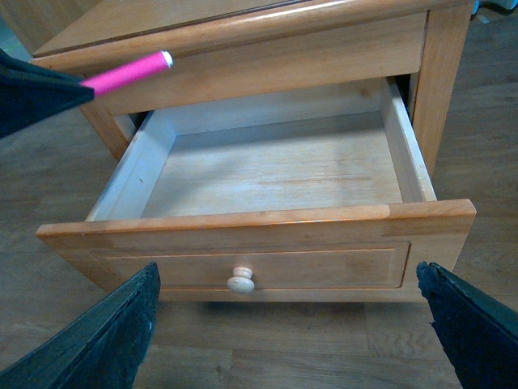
- Can you work out the 3D position of the round knob relative to the camera? Please use x right, y down, z forward and give the numbers in millimeters.
= (-18, 77, 290)
